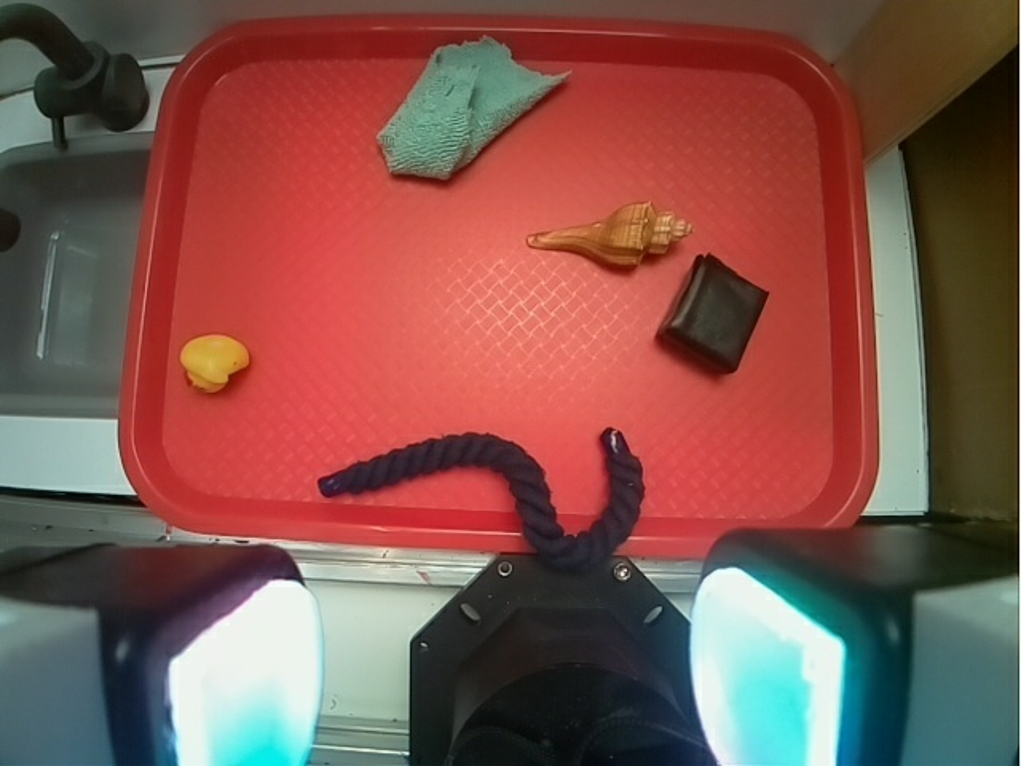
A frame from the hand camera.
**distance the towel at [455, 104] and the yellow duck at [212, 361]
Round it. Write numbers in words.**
Twenty centimetres.

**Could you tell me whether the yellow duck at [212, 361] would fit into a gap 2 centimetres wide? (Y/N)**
N.

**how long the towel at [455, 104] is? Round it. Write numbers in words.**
Ten centimetres.

